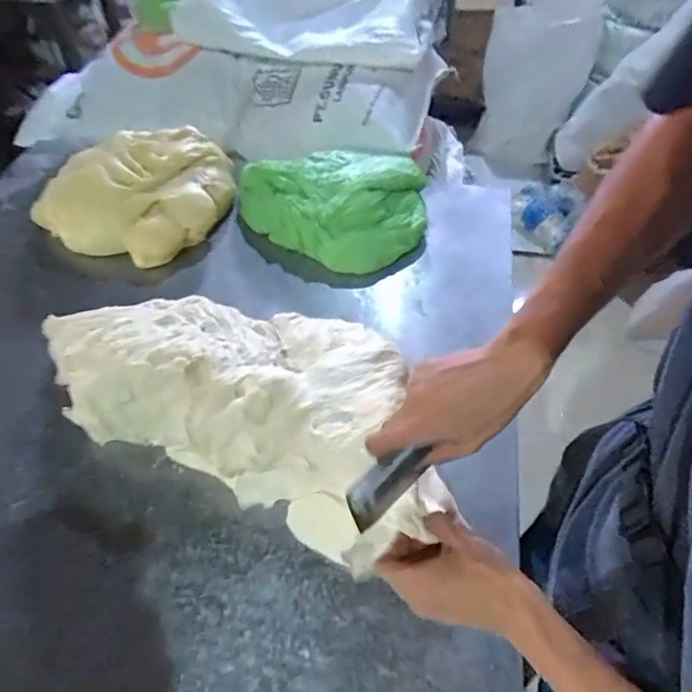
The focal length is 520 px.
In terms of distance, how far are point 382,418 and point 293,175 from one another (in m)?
0.43

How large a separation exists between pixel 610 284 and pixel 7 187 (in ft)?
2.92

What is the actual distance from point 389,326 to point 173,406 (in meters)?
0.32

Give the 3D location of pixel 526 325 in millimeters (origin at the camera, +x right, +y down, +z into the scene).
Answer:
(139, -16, 406)

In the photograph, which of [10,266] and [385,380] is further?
[10,266]

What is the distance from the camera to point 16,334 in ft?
2.28

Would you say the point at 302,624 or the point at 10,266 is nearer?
the point at 302,624

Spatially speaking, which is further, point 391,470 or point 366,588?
point 366,588

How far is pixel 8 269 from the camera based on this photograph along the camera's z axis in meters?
0.75

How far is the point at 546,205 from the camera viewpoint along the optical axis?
1908mm

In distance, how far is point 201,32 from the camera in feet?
3.04

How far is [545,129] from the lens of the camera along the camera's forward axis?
223.4 cm

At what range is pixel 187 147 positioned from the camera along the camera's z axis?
79.6cm

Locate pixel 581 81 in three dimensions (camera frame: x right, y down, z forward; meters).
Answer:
(0.957, -1.073, 2.132)

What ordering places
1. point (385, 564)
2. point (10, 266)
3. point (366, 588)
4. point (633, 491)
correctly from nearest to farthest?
point (633, 491) → point (385, 564) → point (366, 588) → point (10, 266)

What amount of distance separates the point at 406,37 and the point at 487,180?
143.8 cm

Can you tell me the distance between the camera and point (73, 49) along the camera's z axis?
1.80 meters

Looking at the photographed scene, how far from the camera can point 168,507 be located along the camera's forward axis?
54.4cm

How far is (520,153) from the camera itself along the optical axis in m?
2.27

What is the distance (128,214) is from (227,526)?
46.9 centimetres

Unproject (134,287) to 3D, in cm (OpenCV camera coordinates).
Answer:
(-30.1, -8.3, 74.9)

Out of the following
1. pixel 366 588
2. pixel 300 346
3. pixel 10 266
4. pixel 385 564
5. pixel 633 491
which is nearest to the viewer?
pixel 633 491

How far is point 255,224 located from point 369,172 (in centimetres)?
18.7
